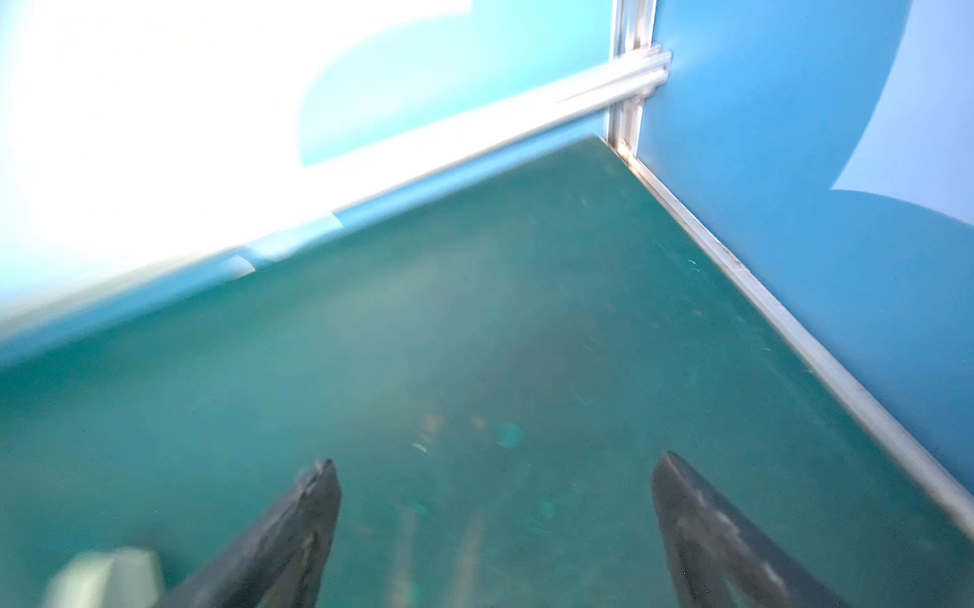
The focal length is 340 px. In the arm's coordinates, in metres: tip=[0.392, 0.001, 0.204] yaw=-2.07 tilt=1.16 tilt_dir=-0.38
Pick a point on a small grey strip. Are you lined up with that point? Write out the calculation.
Small grey strip: pixel (867, 410)
Where the gripper would land if lowered straight down: (555, 529)
Error right in the image ≈ 0.221 m
Error up in the image ≈ 0.058 m
Image right, in the arm's axes = (cos(yaw), sin(yaw)) = (cos(-2.07), sin(-2.07)) = (-0.479, -0.878)
Image up, in the arm's axes = (-sin(yaw), cos(yaw)) = (0.878, -0.479)
Move = error right · image right + error up · image up = 0.221 · (-0.479, -0.878) + 0.058 · (0.878, -0.479) = (-0.055, -0.222) m
New position = tip + move = (0.392, 0.001) + (-0.055, -0.222) = (0.337, -0.221) m
Distance to move = √((-0.055)² + (-0.222)²) = 0.229 m
Lined up (within 0.02 m)? 0.229 ≥ 0.02, so no
